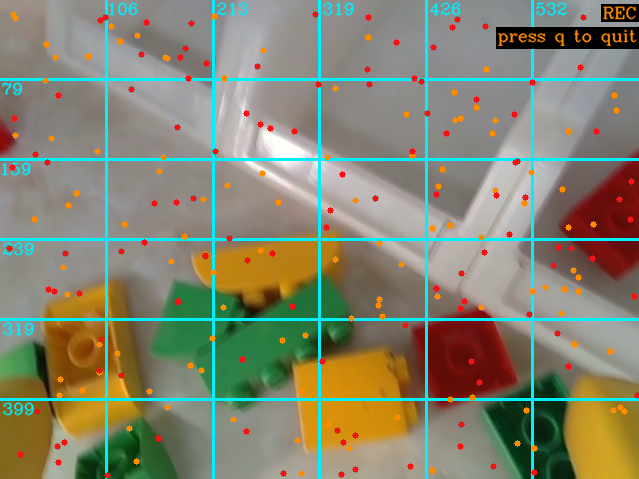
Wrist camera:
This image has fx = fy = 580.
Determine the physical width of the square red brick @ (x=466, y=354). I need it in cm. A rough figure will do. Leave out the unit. 3
